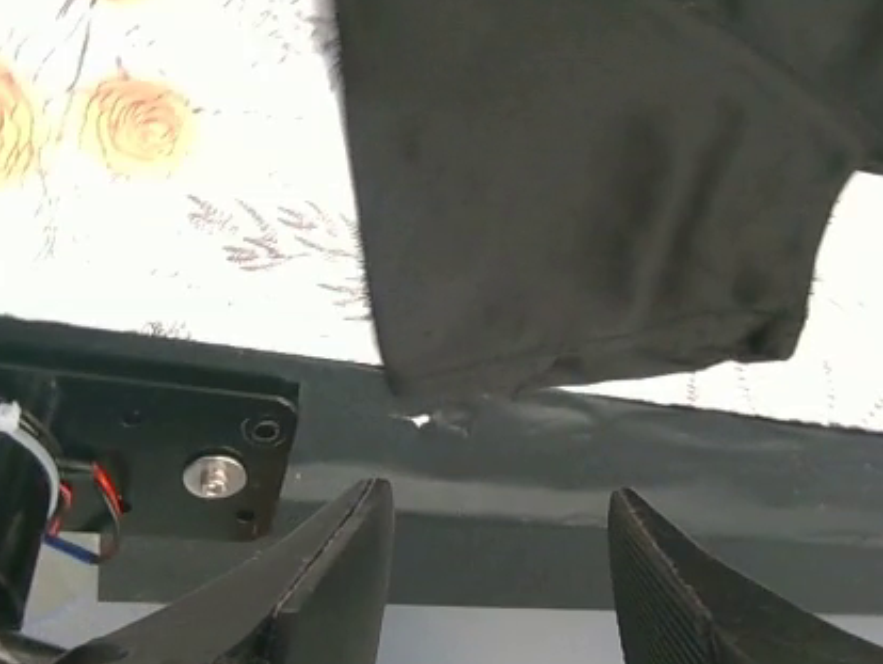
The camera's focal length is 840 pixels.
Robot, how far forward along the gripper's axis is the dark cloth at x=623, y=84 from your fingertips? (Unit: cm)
12
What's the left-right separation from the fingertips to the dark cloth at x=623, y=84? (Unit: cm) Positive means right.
3
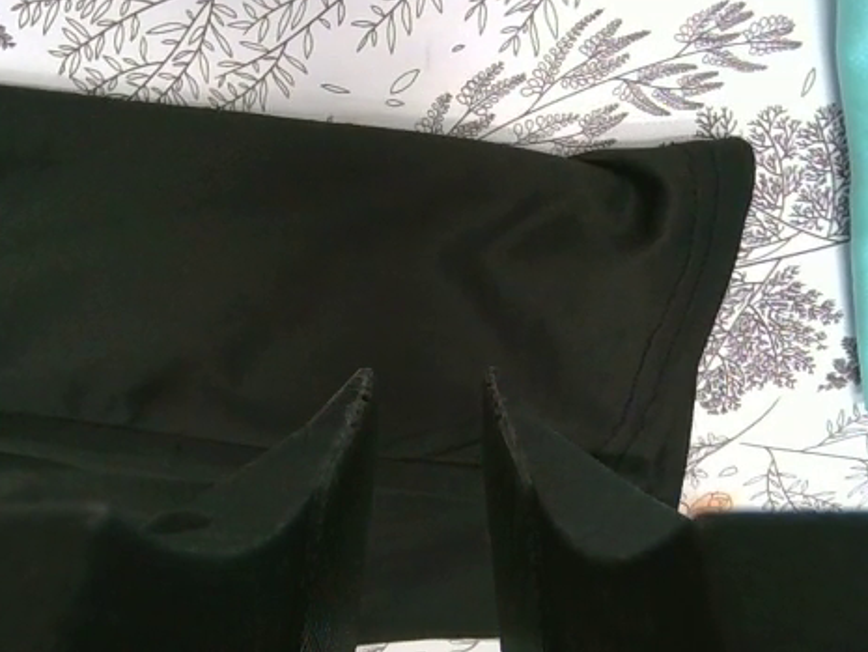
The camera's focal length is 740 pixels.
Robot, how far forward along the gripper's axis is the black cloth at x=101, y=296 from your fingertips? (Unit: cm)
5
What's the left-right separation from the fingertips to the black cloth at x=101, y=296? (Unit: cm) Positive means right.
-10
